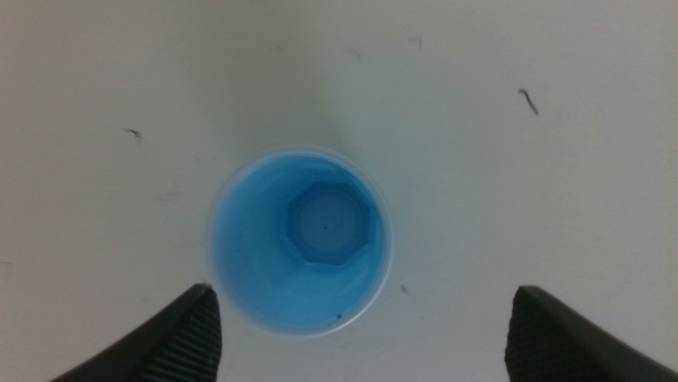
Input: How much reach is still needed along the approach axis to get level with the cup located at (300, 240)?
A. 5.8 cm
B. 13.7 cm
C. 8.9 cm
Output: B
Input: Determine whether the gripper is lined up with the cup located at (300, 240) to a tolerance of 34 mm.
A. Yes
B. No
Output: B
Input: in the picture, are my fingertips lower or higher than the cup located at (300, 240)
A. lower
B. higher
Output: A
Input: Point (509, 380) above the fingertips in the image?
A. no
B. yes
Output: A
